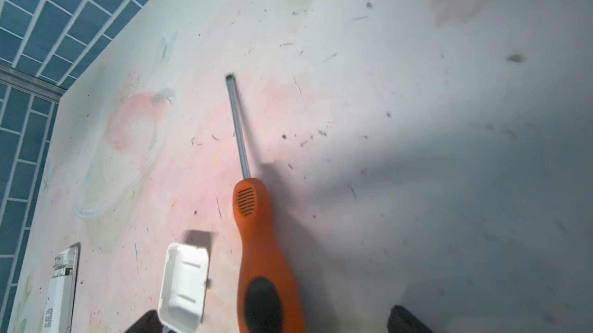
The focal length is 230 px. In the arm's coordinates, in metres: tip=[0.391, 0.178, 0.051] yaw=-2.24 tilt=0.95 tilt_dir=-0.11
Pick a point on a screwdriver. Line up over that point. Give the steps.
Screwdriver: at (271, 314)
Where the gripper would land: (279, 317)
Offset right in the picture ≈ -0.003 m
Offset up in the picture ≈ 0.001 m
Picture right, in the arm's axes = (cos(yaw), sin(yaw)) = (cos(-2.24), sin(-2.24)) = (-0.620, -0.784)
Picture up, in the arm's axes = (-sin(yaw), cos(yaw)) = (0.784, -0.620)
Move = offset right × picture right + offset up × picture up = -0.003 × (-0.620, -0.784) + 0.001 × (0.784, -0.620) = (0.003, 0.002) m
Target = tip + move = (0.391, 0.178) + (0.003, 0.002) = (0.394, 0.180) m
Distance to move = √(0.003² + 0.002²) = 0.004 m
Lined up before the move (within 0.02 m)? 0.004 < 0.02, so yes
